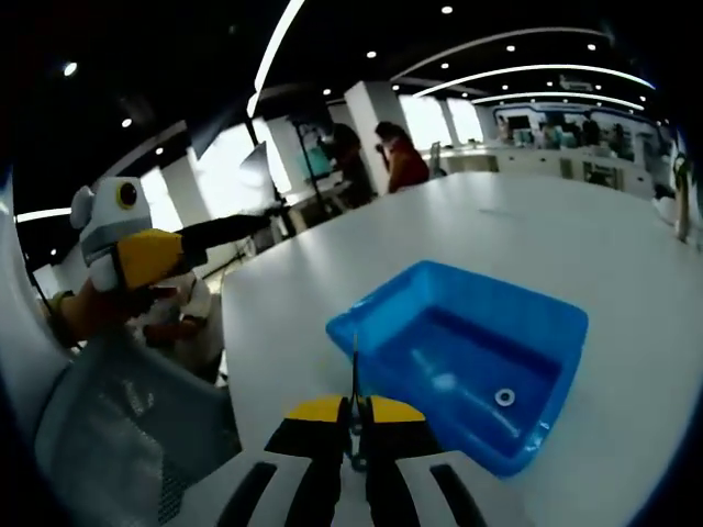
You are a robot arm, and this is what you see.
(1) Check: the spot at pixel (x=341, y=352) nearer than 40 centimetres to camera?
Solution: yep
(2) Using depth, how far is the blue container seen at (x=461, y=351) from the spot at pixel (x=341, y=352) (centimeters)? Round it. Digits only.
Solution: 12
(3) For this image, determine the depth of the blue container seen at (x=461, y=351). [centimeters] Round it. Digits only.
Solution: 18
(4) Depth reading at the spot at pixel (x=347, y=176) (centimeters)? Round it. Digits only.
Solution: 225
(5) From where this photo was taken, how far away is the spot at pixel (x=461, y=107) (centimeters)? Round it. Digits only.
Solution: 418
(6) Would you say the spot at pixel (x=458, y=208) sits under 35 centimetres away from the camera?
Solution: nope
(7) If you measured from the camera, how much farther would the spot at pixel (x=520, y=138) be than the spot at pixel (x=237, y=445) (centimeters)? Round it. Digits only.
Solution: 289
